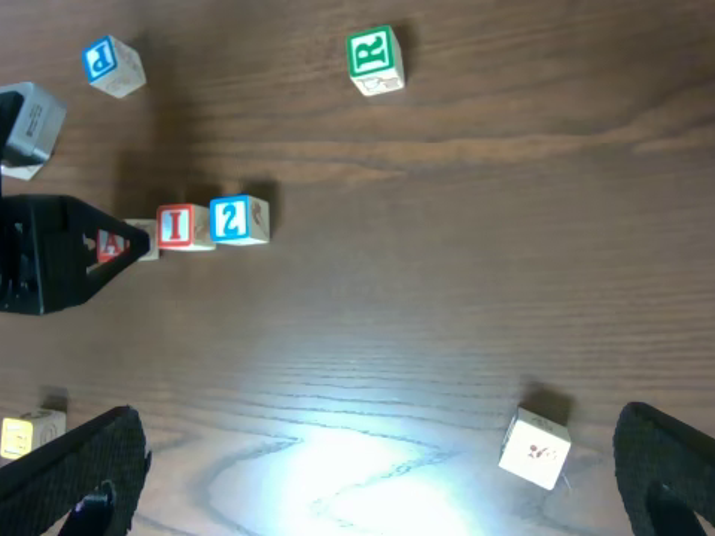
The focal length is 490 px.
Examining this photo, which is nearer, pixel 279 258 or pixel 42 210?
pixel 42 210

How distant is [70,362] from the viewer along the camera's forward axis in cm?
40.3

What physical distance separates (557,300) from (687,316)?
0.07 metres

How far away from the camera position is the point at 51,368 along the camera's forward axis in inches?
16.13

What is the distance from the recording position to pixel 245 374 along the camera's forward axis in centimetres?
35.4

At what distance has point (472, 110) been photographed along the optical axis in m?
0.31

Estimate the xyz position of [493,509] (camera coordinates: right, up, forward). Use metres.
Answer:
(0.085, -0.151, 0.298)

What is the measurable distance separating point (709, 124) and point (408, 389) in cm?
23.9

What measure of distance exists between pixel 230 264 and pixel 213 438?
129 millimetres

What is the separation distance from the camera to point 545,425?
27.2 centimetres

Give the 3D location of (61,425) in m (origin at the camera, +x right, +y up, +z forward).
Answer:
(-0.240, -0.128, 0.398)

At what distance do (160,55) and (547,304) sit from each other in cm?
34.8

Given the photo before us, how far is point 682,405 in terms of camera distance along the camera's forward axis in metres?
0.27

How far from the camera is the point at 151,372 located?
0.38 meters

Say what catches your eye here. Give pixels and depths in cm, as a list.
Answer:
- blue block (113, 66): 36.2 cm

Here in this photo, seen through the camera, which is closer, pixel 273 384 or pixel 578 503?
pixel 578 503

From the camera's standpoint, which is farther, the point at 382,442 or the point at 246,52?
the point at 246,52

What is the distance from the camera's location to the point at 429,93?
1.050 ft
